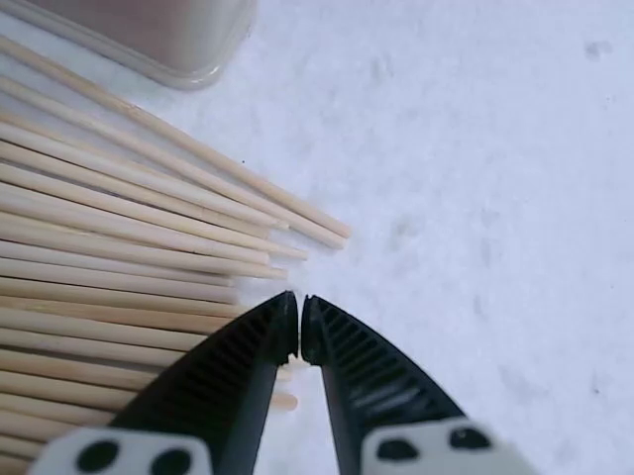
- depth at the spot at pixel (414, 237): 8.0 in
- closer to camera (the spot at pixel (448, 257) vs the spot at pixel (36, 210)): The spot at pixel (36, 210)
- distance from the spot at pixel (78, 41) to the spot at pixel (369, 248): 5.9 in
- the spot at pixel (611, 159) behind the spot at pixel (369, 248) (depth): 2.4 in
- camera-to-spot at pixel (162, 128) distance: 7.1 in
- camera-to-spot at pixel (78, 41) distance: 7.3 in
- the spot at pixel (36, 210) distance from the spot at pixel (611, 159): 11.1 in
